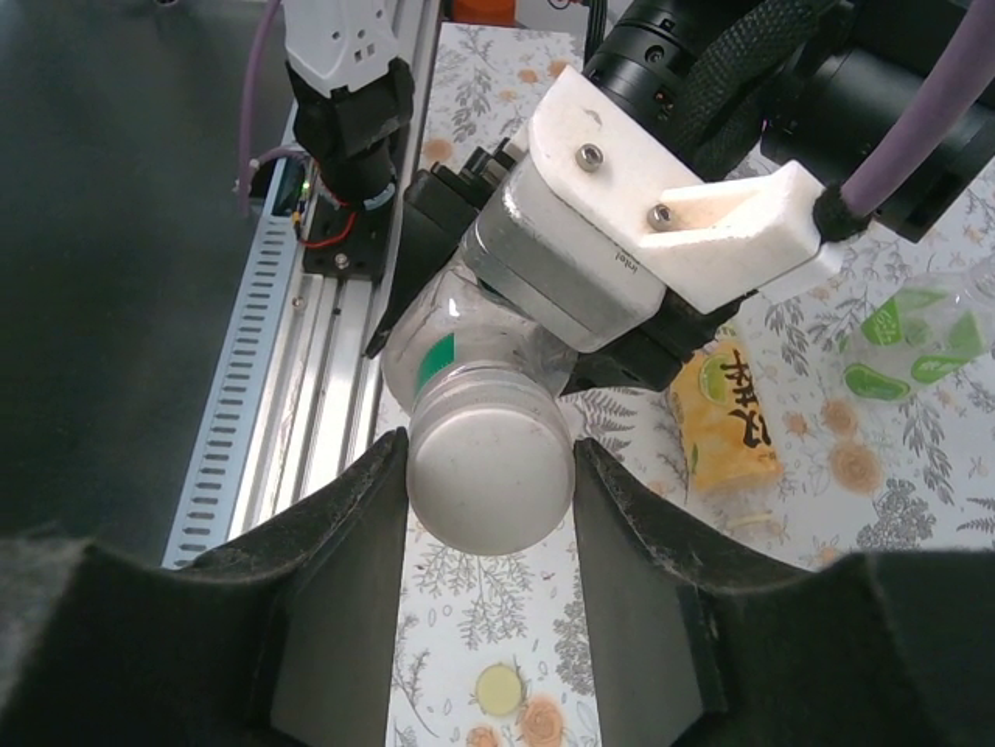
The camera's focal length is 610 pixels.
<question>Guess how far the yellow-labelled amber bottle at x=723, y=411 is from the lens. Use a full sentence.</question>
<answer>From where the picture was taken, the yellow-labelled amber bottle at x=723, y=411 is about 42.9 cm away.</answer>
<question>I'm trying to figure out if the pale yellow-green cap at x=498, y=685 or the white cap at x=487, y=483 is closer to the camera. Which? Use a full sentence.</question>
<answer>The nearer to the camera, of the pale yellow-green cap at x=498, y=685 and the white cap at x=487, y=483, is the white cap.</answer>
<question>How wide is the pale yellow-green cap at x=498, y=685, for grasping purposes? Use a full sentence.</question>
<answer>Side to side, the width of the pale yellow-green cap at x=498, y=685 is about 3.1 cm.</answer>
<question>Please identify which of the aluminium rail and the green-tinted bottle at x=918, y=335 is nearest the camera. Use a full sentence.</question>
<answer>Between the aluminium rail and the green-tinted bottle at x=918, y=335, the one that comes first in depth is the green-tinted bottle.</answer>
